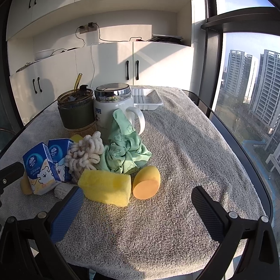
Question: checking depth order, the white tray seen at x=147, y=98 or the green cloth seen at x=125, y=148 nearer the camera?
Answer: The green cloth.

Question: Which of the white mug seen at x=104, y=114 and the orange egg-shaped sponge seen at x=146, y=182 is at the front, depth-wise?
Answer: The orange egg-shaped sponge.

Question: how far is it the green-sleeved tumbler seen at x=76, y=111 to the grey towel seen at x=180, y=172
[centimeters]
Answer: 23.8 centimeters.

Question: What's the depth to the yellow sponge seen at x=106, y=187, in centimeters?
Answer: 14.4 centimeters.

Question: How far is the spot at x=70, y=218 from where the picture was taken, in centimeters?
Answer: 7.3 centimeters.

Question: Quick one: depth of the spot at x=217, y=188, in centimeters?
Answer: 19.6 centimeters.

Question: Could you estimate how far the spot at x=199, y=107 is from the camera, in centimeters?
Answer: 52.1 centimeters.

